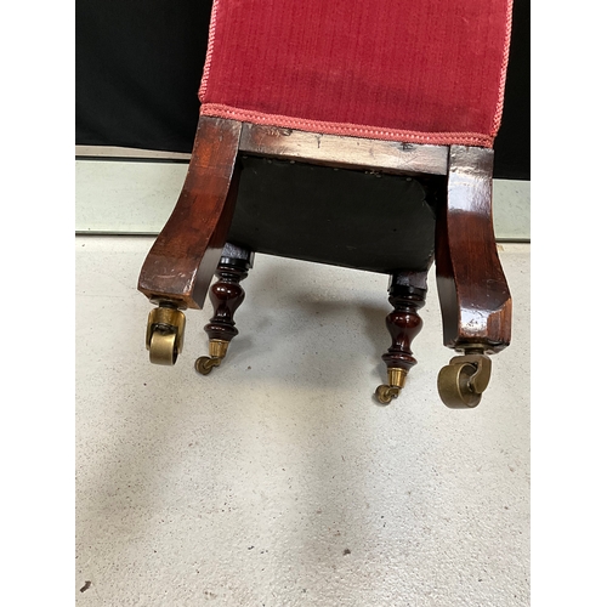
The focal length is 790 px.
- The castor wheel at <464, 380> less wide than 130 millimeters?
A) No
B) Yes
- B
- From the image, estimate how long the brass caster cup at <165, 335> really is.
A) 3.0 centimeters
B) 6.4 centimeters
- B
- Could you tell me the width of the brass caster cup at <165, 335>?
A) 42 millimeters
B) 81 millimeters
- A
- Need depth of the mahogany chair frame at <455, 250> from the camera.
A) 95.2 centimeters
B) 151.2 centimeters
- A
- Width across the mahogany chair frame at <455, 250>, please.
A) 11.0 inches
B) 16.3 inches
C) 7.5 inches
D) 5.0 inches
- B
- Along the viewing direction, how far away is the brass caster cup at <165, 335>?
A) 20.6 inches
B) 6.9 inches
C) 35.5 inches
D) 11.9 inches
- C
